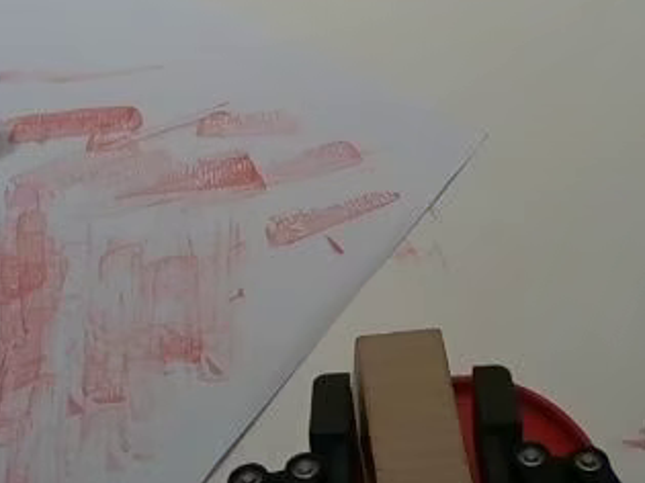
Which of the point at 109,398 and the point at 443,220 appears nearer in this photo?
the point at 109,398

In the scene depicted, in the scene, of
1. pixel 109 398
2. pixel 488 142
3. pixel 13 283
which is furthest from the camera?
pixel 488 142

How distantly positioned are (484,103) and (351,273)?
8.4 cm

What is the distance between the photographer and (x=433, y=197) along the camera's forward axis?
24.9 cm

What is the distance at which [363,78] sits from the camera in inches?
11.07

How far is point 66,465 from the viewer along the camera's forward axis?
0.657ft

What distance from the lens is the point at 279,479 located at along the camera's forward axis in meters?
0.15

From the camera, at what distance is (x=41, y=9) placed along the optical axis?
0.31 m

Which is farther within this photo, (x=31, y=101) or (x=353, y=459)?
(x=31, y=101)

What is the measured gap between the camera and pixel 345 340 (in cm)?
21.8

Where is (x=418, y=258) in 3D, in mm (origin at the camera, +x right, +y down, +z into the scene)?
(28, 5, 235)

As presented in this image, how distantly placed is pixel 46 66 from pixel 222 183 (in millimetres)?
86

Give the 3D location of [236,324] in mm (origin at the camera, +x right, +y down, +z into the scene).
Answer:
(-23, 22, 222)

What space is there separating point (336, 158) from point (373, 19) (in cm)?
7.3

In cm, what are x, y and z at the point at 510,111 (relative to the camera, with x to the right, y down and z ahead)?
(6.5, -4.5, 27.0)

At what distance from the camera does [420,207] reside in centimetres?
24.7

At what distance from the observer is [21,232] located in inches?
9.56

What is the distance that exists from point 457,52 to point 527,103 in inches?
1.36

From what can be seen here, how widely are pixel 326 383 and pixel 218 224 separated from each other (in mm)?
90

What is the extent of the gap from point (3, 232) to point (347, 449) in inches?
5.47

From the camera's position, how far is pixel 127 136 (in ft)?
0.87

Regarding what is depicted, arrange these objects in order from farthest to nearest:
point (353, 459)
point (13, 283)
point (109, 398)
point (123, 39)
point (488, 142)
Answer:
point (123, 39) > point (488, 142) > point (13, 283) > point (109, 398) > point (353, 459)
